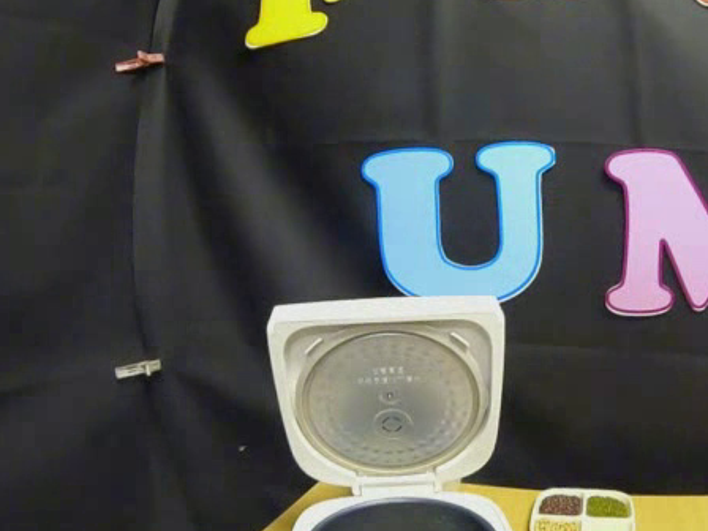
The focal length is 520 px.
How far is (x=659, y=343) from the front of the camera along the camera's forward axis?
2.282 ft

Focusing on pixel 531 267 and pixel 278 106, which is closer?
pixel 531 267

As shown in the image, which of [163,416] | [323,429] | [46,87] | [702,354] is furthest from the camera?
[163,416]

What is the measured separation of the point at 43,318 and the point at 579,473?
102.3 centimetres

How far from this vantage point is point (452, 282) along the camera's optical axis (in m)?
0.84

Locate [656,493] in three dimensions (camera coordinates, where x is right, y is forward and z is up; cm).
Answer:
(53.6, 69.7, -45.7)

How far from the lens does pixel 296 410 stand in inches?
20.56

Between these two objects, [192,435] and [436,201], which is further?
[192,435]

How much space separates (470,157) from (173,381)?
2.568ft

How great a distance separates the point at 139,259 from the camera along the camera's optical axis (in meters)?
1.00

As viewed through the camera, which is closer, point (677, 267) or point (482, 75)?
point (677, 267)

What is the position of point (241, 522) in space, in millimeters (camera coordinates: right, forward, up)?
(-275, 987, -645)

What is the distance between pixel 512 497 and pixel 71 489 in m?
0.82

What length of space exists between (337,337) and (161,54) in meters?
0.92

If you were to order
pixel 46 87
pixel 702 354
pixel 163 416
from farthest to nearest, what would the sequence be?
pixel 163 416
pixel 46 87
pixel 702 354

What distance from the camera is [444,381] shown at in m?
0.51

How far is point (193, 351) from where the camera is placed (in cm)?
101.9

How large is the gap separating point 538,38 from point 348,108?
1.199ft

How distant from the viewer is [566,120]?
2.460ft

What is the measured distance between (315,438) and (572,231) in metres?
0.54

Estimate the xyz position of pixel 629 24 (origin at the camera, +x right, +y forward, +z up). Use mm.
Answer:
(442, 674, 483)

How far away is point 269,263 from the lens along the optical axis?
3.131 ft

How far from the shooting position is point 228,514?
38.90 inches
